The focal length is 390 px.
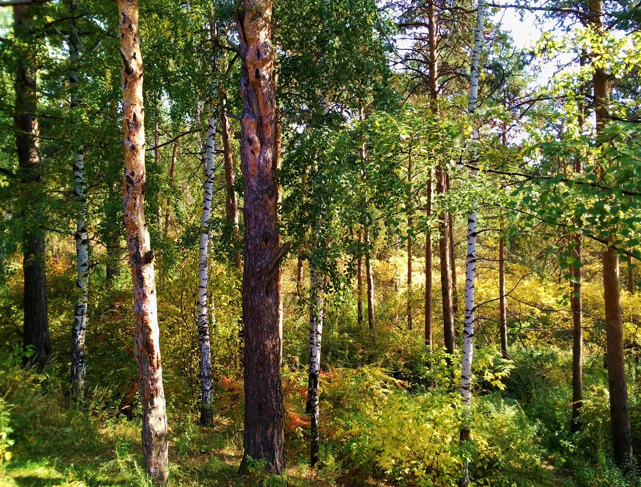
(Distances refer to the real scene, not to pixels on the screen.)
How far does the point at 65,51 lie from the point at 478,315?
15499 millimetres

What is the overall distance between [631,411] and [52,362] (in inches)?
506

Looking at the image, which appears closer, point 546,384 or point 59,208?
point 59,208

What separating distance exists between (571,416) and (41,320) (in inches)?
501

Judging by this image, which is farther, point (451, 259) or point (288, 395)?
point (451, 259)

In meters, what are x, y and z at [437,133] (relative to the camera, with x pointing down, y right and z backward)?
(-1.29, 1.37, -4.59)

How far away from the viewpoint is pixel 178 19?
7.84m

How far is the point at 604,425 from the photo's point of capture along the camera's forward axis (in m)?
9.29

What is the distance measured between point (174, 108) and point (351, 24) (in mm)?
3927

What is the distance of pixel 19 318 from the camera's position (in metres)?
9.65

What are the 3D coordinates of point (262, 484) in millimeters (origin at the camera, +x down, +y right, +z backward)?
(3171, -769, -5141)

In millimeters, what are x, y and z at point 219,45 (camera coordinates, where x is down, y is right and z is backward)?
(-3477, -1774, -6867)

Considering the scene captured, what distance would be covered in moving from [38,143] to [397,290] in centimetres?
1450

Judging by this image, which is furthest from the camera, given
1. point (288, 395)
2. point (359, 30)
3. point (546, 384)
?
point (546, 384)

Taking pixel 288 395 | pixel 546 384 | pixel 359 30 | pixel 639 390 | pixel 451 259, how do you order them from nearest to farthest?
pixel 359 30 → pixel 288 395 → pixel 639 390 → pixel 546 384 → pixel 451 259

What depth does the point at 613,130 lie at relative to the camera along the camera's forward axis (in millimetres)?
3152

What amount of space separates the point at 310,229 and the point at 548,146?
13.8 ft

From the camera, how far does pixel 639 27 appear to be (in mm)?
6762

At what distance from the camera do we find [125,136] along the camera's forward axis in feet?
15.3

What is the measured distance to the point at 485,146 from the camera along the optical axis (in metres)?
4.57

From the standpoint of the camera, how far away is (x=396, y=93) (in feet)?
21.7

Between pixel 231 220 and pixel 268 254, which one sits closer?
pixel 268 254

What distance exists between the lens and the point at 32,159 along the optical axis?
25.6ft
